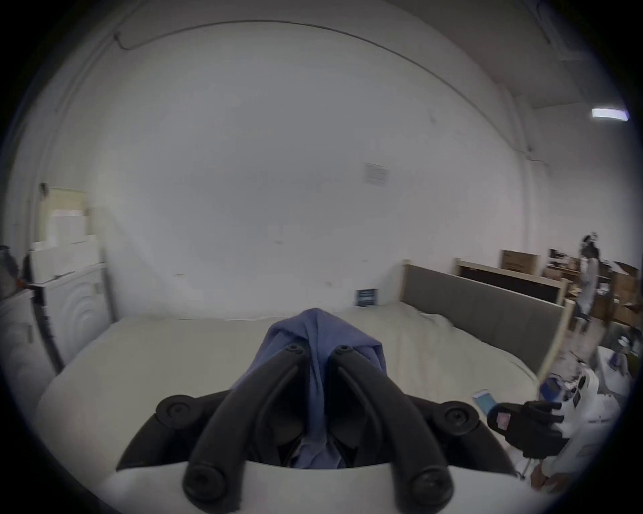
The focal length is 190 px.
**From the camera's viewpoint, is the spot at (x=293, y=135) closer in than the spot at (x=333, y=371)? Yes or no?**
No

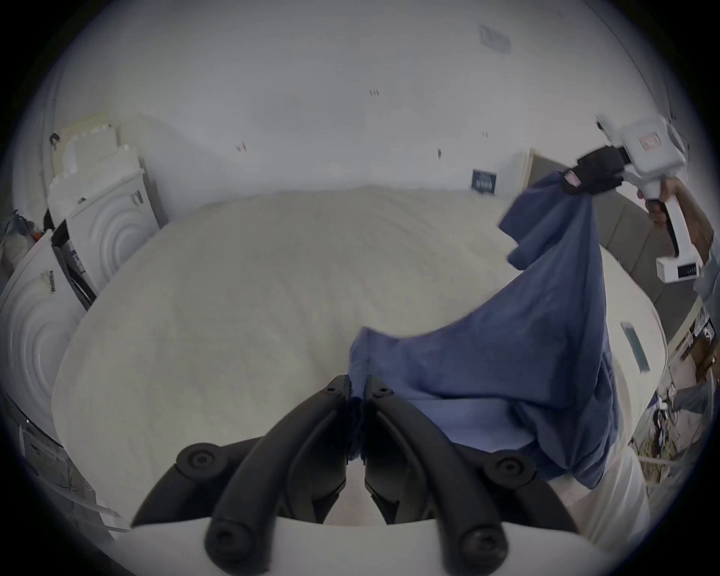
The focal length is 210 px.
**From the camera's viewpoint, is the spot at (x=291, y=297) closer in than the spot at (x=485, y=228)? Yes or no?**
Yes

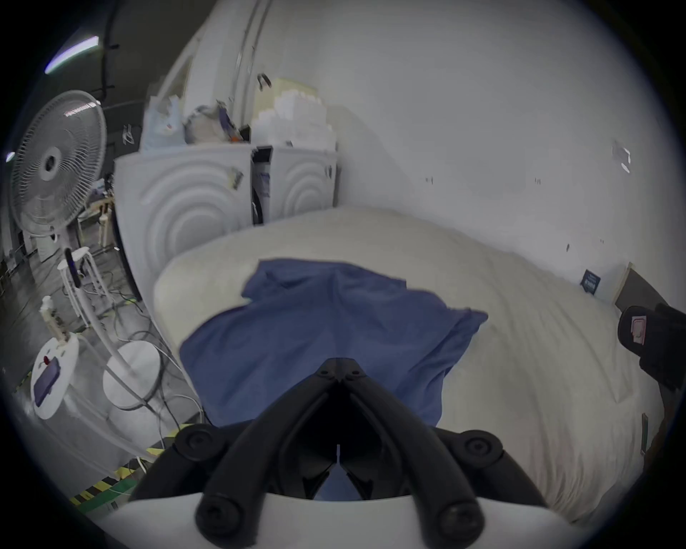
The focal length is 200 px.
**From the camera's viewpoint, is the spot at (x=314, y=386) closer in than the spot at (x=503, y=153)? Yes or no?**
Yes

